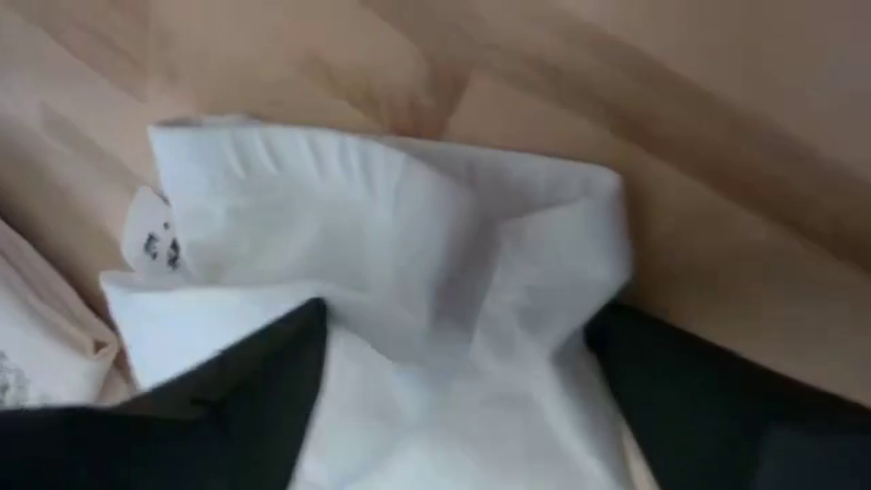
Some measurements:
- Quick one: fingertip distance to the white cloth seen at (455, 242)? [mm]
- I estimate 22 mm.
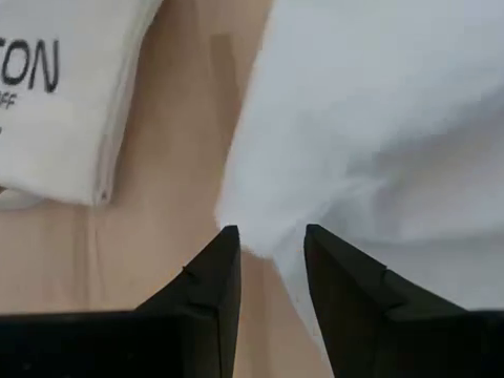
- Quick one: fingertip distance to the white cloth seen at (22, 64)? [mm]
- I estimate 211 mm.
